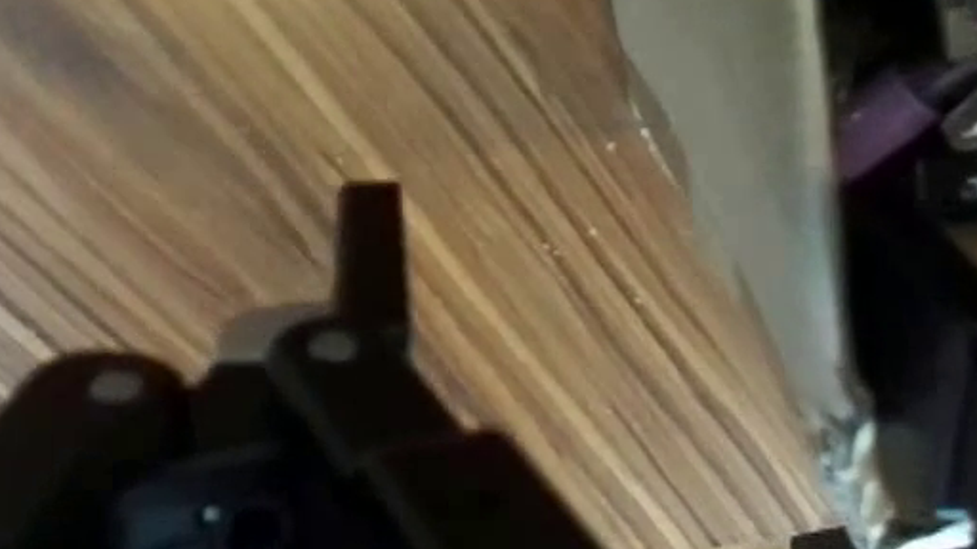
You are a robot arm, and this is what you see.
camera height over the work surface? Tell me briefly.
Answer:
The camera is at 21.9 cm.
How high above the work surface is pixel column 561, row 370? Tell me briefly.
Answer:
It's 0.0 cm up.
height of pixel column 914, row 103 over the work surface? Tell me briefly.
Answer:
It's 7.1 cm up.
